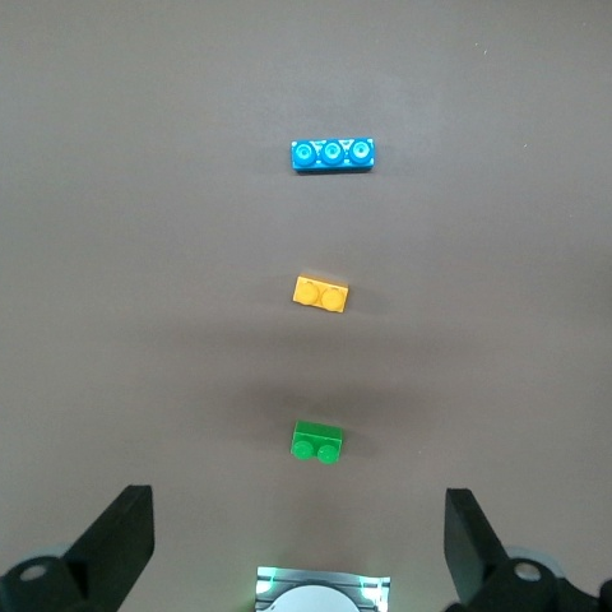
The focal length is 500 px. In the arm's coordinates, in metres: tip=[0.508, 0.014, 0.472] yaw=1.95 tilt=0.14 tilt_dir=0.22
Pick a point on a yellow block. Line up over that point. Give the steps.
Yellow block: at (313, 292)
Going straight down, the gripper lands at: (333, 275)
Offset right in the image ≈ -0.024 m
Offset up in the image ≈ -0.014 m
Image right, in the arm's axes = (cos(yaw), sin(yaw)) = (cos(1.95), sin(1.95)) = (-0.370, 0.929)
Image up, in the arm's axes = (-sin(yaw), cos(yaw)) = (-0.929, -0.370)
Move = offset right * image right + offset up * image up = -0.024 * (-0.370, 0.929) + (-0.014) * (-0.929, -0.370) = (0.022, -0.017) m
Target = tip + move = (0.508, 0.014) + (0.022, -0.017) = (0.530, -0.003) m
Length of the move = sqrt(0.022^2 + (-0.017)^2) = 0.028 m
Lined up before moving (within 0.02 m)? 0.028 >= 0.02, so no
